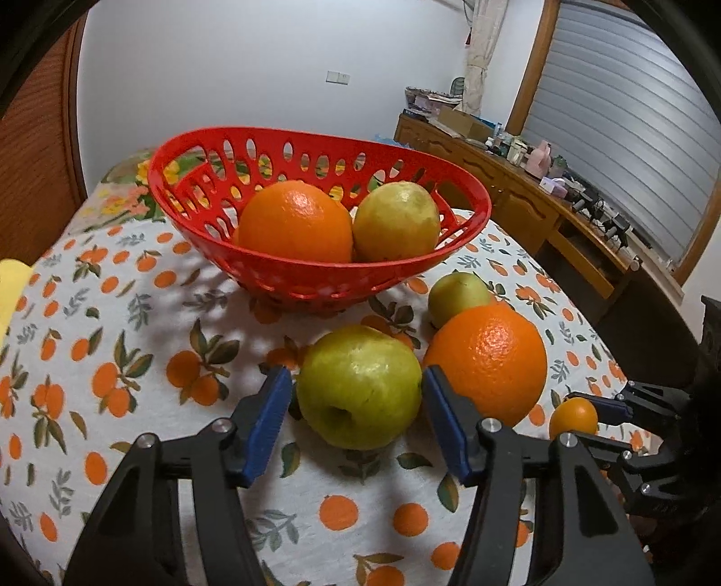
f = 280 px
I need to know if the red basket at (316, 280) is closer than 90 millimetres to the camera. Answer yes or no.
No.
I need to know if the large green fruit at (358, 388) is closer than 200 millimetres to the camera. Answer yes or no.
Yes.
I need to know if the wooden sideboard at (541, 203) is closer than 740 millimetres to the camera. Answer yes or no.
No.
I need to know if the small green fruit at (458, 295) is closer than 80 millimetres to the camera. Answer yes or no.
No.
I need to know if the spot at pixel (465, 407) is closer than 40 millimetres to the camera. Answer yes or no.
No.
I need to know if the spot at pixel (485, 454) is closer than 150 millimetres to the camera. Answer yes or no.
Yes.
